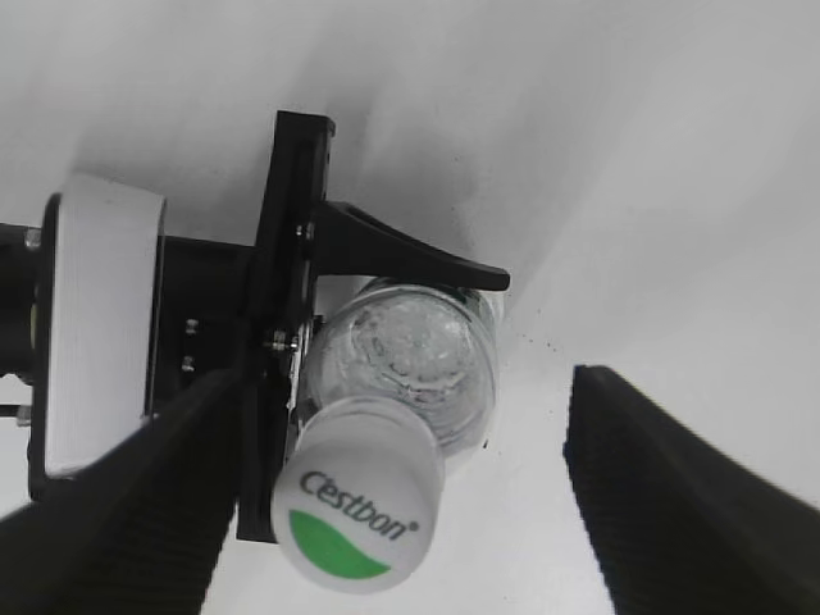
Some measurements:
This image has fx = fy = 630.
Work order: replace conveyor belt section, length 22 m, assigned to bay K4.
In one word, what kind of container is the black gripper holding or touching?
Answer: Bottle
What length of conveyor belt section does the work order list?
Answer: The work order lists a length of 22 m.
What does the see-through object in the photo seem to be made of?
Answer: Clear plastic
To get the tool pointing straight at the cap @ [358, 510], which way do I go and by how much? Reply in plain English.
Answer: 0.009 meters left and 0.015 meters down to line up with the cap @ [358, 510].
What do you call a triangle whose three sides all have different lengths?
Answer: A scalene triangle
In this image, how far are the gripper's fingertips from the bottle @ [411, 359]? Answer in a sentence.
Answer: The gap is 0.065 meters.
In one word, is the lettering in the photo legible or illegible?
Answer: Legible
